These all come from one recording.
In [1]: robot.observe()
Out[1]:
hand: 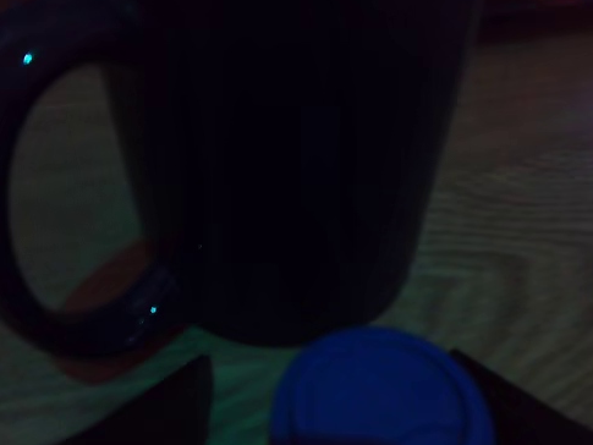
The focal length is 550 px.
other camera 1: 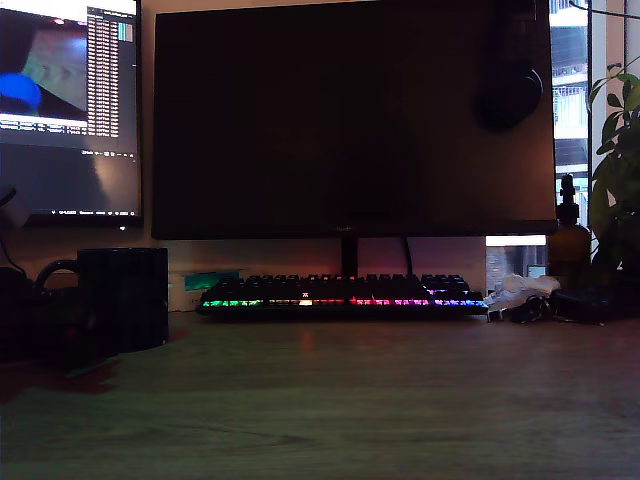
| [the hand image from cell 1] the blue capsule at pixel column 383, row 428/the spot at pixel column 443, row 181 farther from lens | the spot at pixel column 443, row 181 |
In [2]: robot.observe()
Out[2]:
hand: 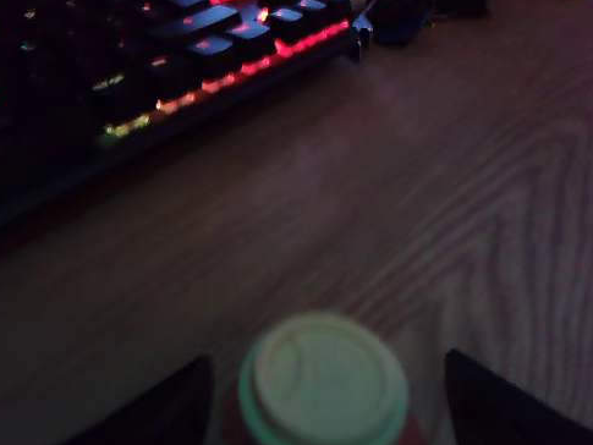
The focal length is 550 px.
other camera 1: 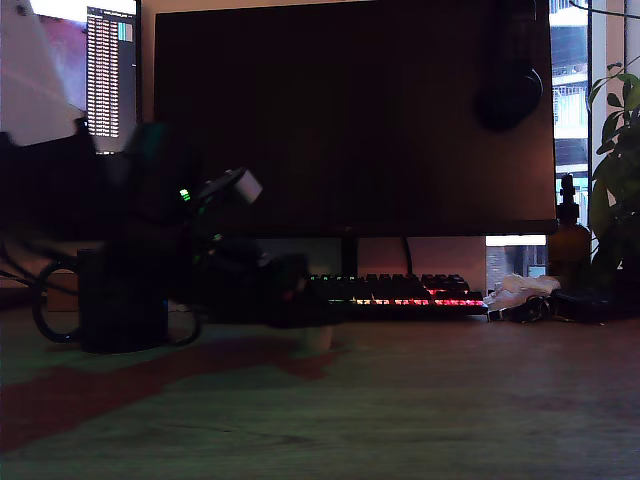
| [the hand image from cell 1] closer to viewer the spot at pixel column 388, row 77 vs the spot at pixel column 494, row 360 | the spot at pixel column 388, row 77 |
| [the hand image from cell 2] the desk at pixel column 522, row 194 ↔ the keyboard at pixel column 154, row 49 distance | 0.162 meters |
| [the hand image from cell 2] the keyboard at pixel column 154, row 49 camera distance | 0.225 meters |
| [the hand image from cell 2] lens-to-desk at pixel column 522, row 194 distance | 0.231 meters |
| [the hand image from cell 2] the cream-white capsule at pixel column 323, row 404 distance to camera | 0.109 meters |
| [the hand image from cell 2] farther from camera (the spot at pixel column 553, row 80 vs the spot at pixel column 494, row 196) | the spot at pixel column 553, row 80 |
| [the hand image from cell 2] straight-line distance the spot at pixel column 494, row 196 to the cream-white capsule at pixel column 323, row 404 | 0.151 meters |
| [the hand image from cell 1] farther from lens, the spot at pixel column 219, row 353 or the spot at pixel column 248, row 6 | the spot at pixel column 219, row 353 |
